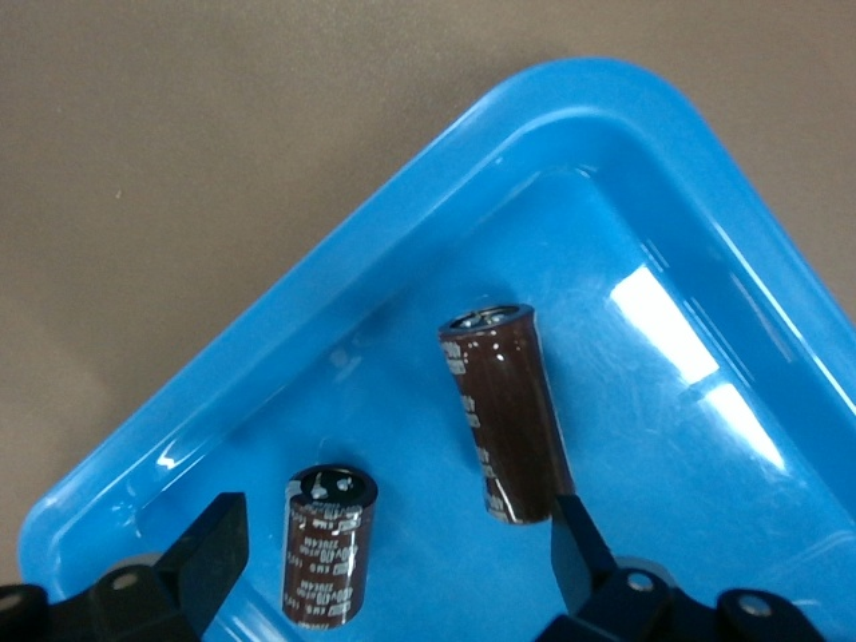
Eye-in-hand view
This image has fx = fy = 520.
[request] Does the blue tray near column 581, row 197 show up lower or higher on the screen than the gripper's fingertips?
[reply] Higher.
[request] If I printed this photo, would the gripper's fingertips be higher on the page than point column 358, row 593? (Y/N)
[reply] Y.
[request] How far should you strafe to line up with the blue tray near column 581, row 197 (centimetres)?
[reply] right: 5.6
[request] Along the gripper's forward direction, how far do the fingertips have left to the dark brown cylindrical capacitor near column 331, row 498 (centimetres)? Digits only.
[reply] 0.6
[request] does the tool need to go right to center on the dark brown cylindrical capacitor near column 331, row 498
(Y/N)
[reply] N.
